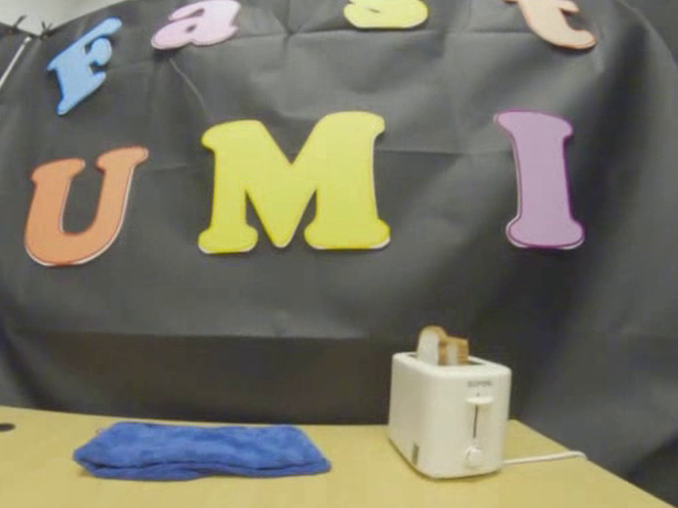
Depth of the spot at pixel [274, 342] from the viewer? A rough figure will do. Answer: 76 cm.
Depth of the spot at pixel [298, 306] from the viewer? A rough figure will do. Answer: 77 cm.
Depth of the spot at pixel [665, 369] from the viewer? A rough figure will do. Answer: 67 cm.
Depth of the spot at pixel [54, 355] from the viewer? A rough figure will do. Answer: 77 cm.
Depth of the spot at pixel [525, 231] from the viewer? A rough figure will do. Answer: 74 cm.
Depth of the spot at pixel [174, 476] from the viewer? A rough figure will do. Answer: 45 cm.
